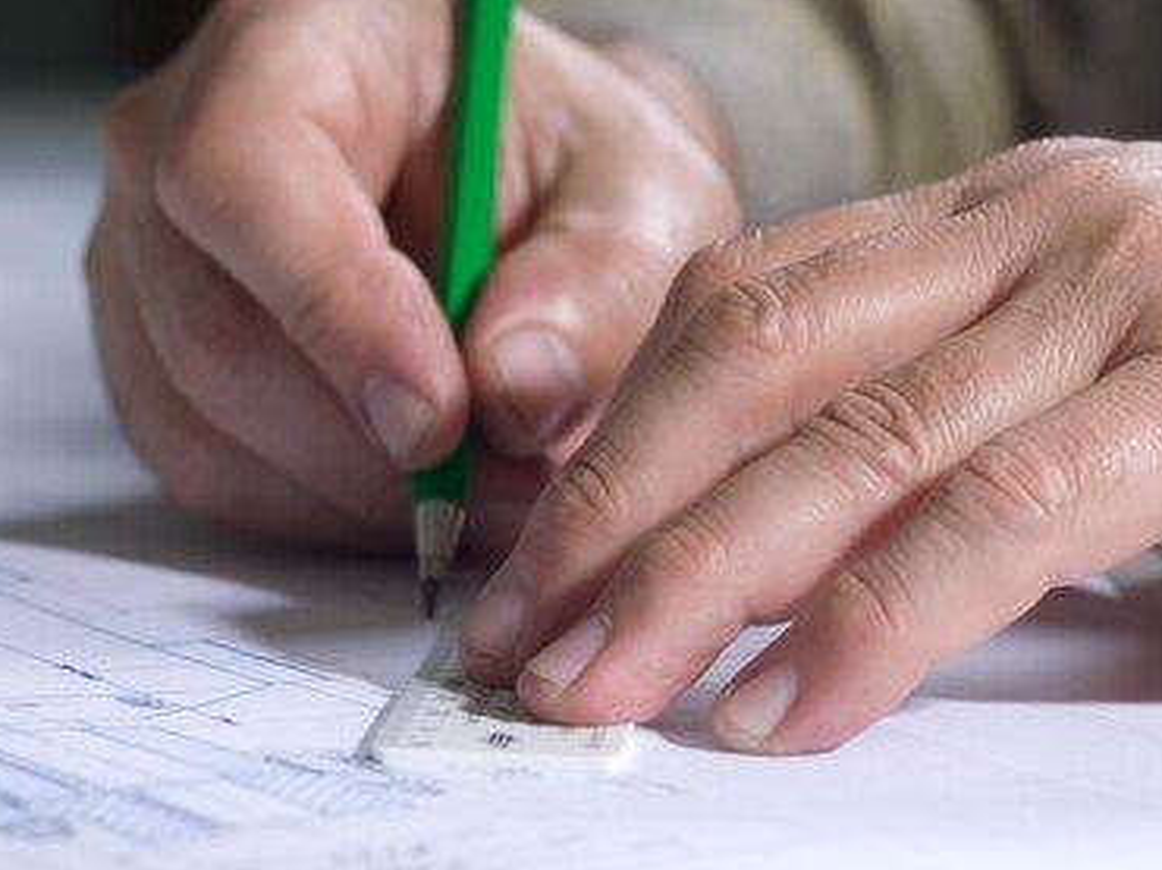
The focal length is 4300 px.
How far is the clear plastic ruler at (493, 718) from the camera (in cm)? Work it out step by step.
Edge pixels: (425, 656), (621, 764)
Actual size ~ 2.9 cm
Size in pixels = sqrt((621 - 425)**2 + (764 - 656)**2) = 224 px
Distance = focal length * actual size / size in pixels = 4300 * 2.9 / 224 = 55.7 cm
